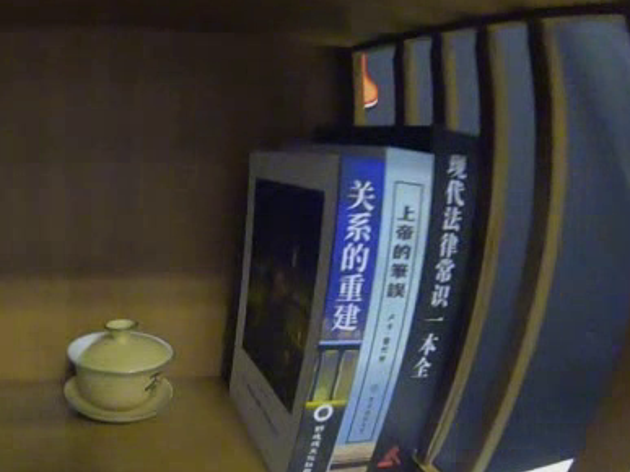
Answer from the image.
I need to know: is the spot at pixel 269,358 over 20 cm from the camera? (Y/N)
Y

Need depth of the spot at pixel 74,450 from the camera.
0.335 m

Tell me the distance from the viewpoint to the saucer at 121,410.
0.384 m

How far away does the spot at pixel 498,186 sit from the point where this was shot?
0.339 m

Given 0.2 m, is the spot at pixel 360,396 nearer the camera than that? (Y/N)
N

